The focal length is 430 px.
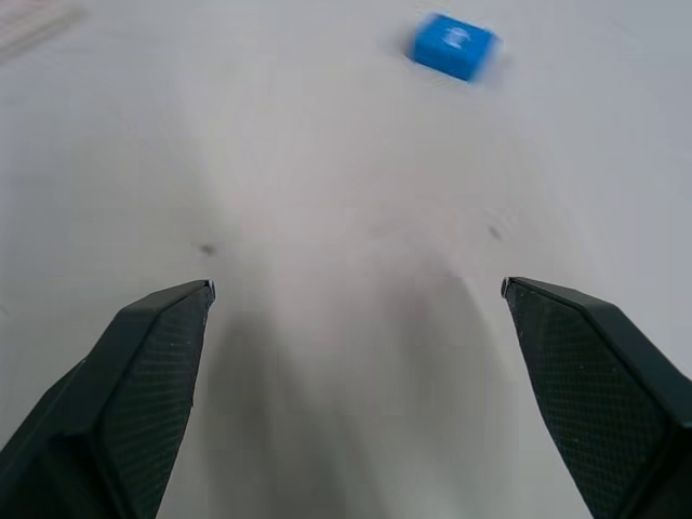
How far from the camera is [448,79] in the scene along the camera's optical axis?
194 millimetres

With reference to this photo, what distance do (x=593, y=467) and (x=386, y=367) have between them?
0.061m

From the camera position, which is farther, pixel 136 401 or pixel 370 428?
pixel 370 428

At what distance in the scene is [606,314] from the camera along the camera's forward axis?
0.071 m

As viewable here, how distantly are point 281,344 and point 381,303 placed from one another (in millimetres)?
33

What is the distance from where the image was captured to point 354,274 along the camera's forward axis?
0.456 feet

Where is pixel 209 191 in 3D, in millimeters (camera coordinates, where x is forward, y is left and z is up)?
(151, 47, 24)

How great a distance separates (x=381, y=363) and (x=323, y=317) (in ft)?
0.073

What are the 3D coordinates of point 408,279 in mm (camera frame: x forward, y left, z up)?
(138, -22, -7)

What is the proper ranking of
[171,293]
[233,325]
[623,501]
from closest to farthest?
[623,501], [171,293], [233,325]

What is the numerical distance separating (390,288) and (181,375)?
73 millimetres

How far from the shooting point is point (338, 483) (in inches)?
4.21

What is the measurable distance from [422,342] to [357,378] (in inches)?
0.88

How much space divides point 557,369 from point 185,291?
0.076 metres

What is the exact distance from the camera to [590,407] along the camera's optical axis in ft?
0.228

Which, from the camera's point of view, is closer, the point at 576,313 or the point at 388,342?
the point at 576,313

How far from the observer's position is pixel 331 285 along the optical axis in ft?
0.447

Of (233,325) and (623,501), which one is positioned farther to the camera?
(233,325)

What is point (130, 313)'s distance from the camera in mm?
74

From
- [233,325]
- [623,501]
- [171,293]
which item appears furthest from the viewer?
[233,325]

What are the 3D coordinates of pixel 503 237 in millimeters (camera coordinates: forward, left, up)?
(147, -56, 8)

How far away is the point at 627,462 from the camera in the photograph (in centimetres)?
6.2

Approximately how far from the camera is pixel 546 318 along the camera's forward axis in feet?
0.275
